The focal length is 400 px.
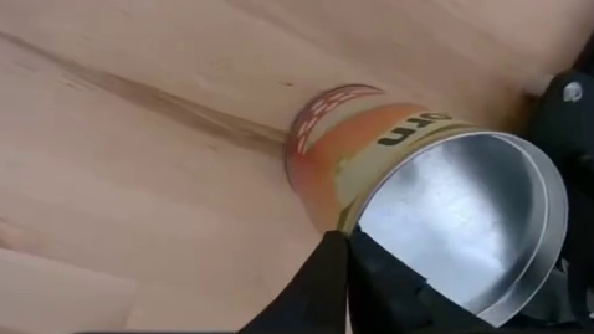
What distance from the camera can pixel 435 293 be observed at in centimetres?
7.0

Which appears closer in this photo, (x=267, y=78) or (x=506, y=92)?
(x=267, y=78)

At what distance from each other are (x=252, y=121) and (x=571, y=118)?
0.150 meters

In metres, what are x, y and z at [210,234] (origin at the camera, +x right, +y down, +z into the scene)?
(-0.043, 0.034, 0.203)

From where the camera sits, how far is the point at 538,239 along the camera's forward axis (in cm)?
13.9

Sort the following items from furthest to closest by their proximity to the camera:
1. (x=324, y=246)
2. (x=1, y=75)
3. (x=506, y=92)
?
(x=506, y=92)
(x=1, y=75)
(x=324, y=246)

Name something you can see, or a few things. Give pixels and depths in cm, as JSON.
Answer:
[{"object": "upright orange can", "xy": [344, 157], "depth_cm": 13.2}]

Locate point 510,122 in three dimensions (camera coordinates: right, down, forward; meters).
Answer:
(0.114, -0.024, 0.211)

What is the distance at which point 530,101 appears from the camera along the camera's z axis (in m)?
0.209

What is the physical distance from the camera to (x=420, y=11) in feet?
0.608

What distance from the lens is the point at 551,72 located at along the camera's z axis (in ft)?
0.676

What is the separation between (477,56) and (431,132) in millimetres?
105

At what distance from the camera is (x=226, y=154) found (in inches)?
7.54

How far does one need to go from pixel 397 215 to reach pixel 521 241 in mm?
49

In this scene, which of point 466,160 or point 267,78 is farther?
point 267,78

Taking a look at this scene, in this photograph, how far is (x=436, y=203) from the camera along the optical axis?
132 mm

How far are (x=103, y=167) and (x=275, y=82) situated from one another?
0.086 meters

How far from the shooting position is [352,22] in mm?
182
